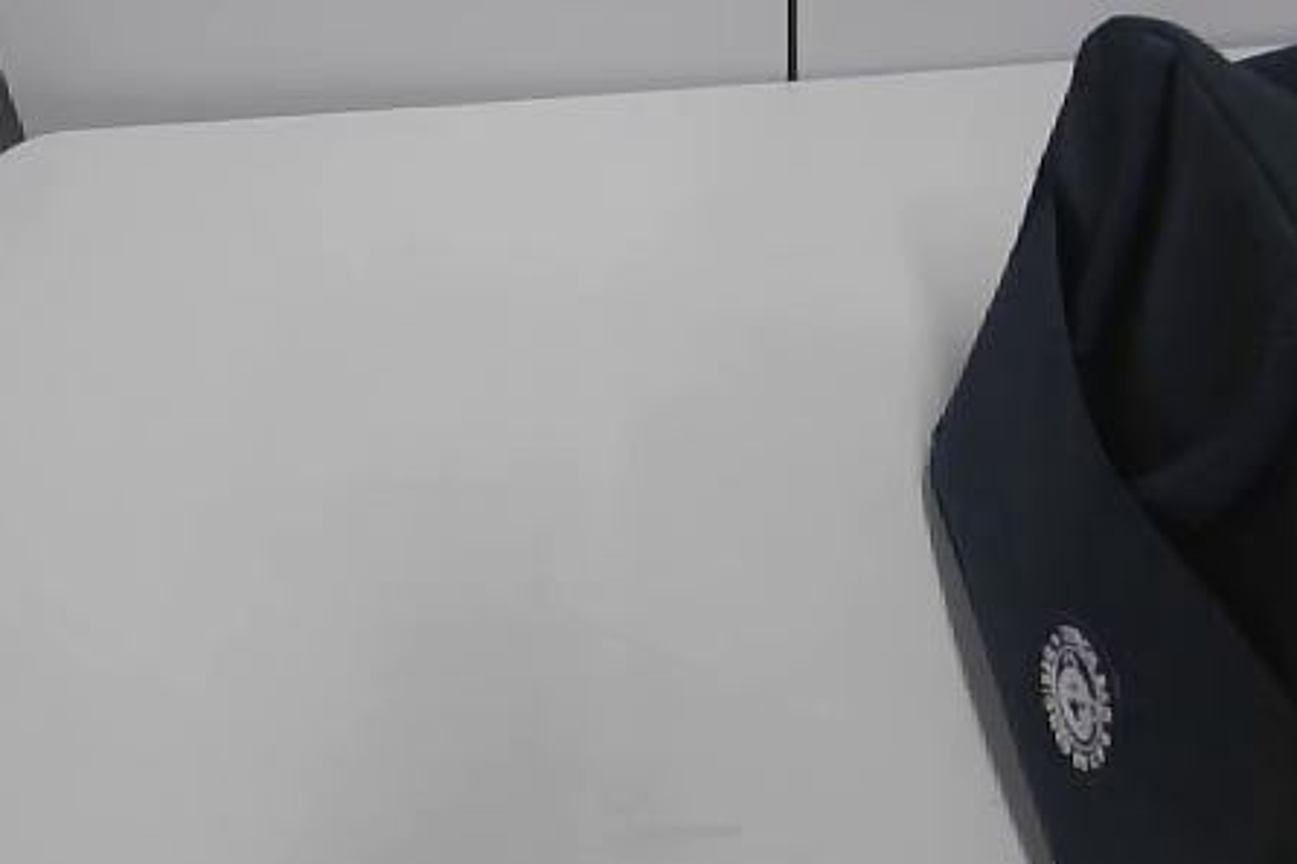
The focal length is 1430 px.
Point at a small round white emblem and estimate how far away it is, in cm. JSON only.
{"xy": [1080, 699], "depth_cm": 35.8}
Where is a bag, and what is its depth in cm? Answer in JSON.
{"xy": [1281, 519], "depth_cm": 31.2}
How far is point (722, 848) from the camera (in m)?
0.389
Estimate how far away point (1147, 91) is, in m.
0.391
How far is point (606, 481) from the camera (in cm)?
48.8
